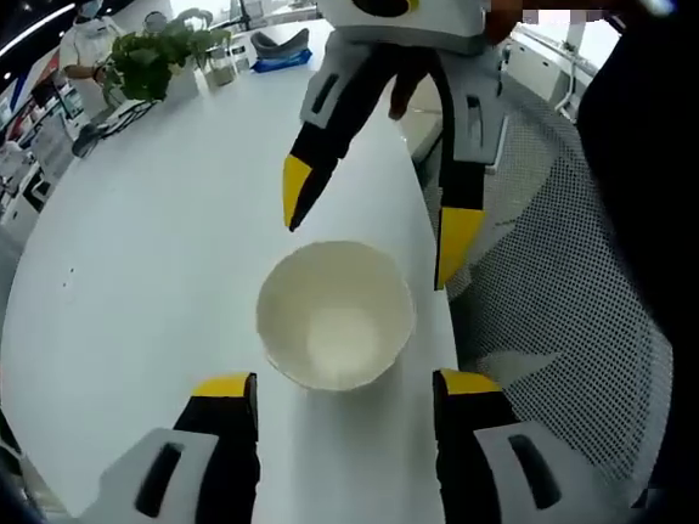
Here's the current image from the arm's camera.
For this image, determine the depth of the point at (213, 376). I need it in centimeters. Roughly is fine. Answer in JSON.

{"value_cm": 20}

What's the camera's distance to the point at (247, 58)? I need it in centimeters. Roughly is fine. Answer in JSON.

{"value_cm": 56}

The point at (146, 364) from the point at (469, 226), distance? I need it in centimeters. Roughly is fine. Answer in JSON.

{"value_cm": 33}

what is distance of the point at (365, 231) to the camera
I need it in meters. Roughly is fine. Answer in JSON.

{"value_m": 0.28}

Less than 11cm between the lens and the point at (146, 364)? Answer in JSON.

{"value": false}

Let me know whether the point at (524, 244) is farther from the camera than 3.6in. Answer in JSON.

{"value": true}

